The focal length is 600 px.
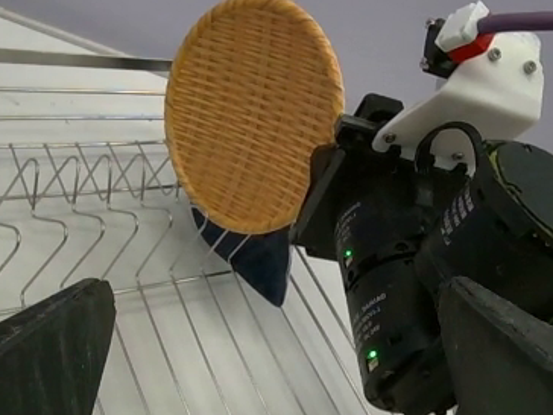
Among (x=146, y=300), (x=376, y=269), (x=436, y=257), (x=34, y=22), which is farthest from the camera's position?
(x=34, y=22)

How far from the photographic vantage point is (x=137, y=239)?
1.787 ft

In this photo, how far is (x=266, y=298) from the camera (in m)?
0.502

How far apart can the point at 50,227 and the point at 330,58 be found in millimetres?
281

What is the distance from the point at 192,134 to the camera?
0.475 meters

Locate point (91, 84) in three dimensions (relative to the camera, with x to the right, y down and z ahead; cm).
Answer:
(-20.3, -13.5, 66.7)

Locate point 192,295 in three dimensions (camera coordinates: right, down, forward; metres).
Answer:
(-0.074, 0.078, 0.524)

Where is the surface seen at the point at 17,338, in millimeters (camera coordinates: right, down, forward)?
(-45, 23, 104)

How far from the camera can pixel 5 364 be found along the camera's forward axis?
0.321 ft

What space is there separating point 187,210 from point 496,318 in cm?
50.0

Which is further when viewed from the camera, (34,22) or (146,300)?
(34,22)

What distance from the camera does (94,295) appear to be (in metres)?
0.140

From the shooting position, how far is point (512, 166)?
0.205m

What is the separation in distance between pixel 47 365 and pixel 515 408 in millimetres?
86

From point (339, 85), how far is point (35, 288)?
0.923 feet

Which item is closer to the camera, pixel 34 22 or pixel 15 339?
pixel 15 339

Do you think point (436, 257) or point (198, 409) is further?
point (198, 409)

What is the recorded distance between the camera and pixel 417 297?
9.55 inches

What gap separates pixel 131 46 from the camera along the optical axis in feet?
2.464

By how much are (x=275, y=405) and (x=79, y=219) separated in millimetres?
236

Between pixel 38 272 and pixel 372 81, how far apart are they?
488 millimetres

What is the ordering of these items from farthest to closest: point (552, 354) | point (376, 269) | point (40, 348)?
point (376, 269) > point (40, 348) > point (552, 354)

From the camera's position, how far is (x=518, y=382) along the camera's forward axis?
0.097 metres
